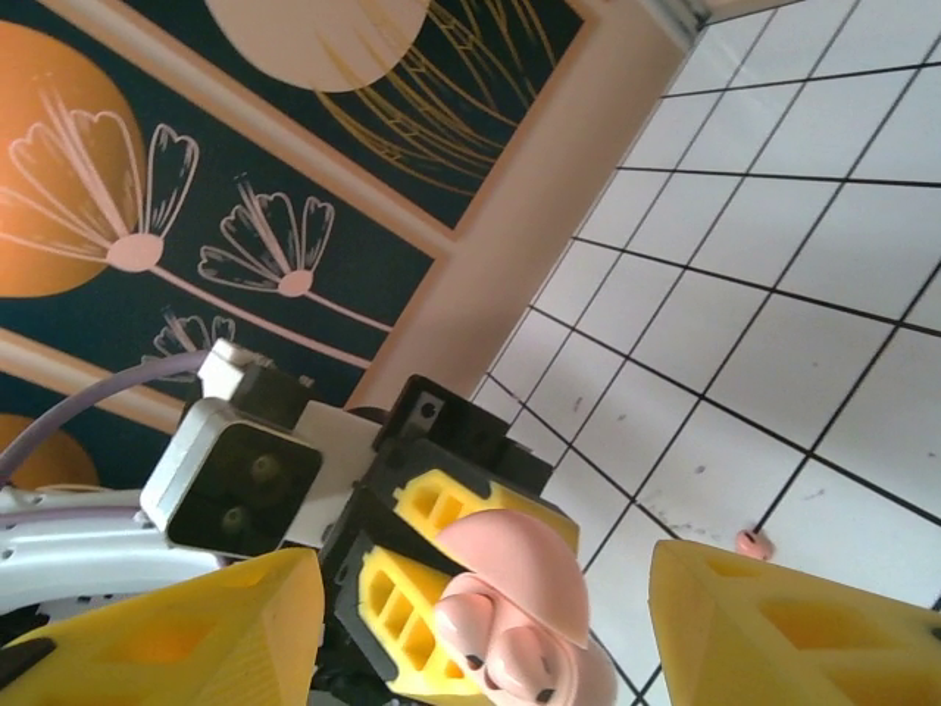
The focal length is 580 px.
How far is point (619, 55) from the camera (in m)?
0.749
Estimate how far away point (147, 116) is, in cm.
59.0
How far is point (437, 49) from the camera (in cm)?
67.2
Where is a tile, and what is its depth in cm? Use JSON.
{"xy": [802, 356], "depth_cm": 41.1}
